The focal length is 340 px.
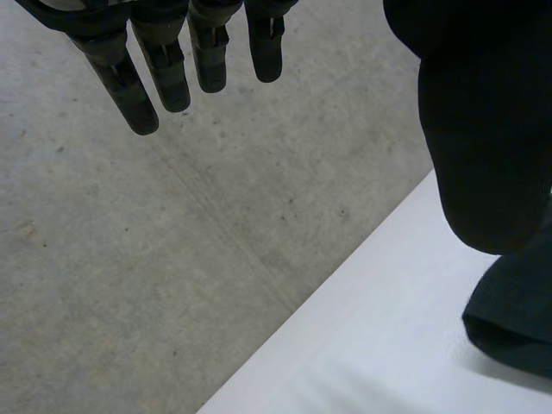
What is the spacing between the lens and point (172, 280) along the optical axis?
59.4 centimetres

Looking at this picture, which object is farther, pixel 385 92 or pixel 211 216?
pixel 385 92

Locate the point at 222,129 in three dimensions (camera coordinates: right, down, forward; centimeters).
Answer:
(-10.7, -15.7, 66.1)

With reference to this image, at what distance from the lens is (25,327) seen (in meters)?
0.516

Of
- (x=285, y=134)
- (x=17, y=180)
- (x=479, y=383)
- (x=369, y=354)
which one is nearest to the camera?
(x=479, y=383)

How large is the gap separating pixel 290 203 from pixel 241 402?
36.0 cm

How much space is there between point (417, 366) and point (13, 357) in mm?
567

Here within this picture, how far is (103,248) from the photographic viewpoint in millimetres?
565

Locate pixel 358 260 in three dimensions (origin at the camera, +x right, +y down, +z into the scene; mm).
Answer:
(158, 97, 656)

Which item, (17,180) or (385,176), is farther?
(385,176)

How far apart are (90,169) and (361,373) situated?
523mm

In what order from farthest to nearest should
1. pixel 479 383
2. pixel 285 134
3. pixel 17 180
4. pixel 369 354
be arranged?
pixel 285 134 > pixel 17 180 > pixel 369 354 > pixel 479 383

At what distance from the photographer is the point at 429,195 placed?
685 millimetres

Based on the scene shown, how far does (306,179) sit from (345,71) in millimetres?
282

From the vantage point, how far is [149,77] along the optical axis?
2.050ft

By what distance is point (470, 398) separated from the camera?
260 mm

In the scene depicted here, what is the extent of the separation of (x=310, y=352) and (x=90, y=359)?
0.354 meters

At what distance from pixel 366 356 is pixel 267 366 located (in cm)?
21.1

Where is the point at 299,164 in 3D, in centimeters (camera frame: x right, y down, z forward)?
(4.7, -9.5, 70.4)

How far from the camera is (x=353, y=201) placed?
73.4 centimetres

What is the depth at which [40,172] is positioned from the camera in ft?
1.806

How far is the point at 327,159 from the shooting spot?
0.727 meters

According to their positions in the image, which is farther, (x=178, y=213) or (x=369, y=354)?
(x=178, y=213)
